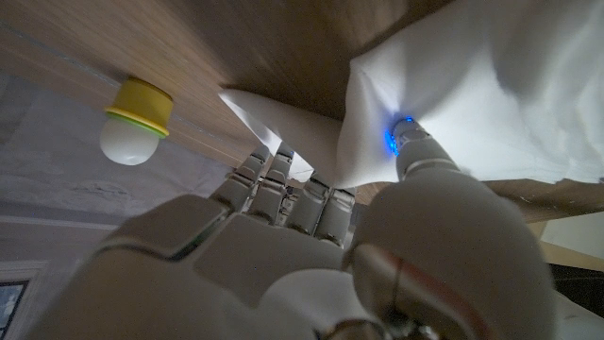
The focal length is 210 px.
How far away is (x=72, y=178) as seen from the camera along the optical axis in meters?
0.390

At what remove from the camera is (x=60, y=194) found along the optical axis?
0.378 metres

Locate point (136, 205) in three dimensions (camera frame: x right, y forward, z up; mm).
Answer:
(-391, 484, -60)

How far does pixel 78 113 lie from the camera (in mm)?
388

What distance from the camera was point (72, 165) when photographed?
1.275 feet

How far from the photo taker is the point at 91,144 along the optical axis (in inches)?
16.08

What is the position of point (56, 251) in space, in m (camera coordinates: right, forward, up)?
(-0.452, 0.380, -0.124)

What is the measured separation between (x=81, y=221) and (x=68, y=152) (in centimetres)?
12.3

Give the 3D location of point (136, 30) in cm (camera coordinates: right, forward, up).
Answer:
(-9.6, 11.9, 7.7)

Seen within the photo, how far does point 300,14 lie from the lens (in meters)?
0.082

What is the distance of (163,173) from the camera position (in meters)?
0.533

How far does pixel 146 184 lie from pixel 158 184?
1.02 inches

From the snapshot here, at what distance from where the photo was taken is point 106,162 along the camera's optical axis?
430 mm

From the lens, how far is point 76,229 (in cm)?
40.1
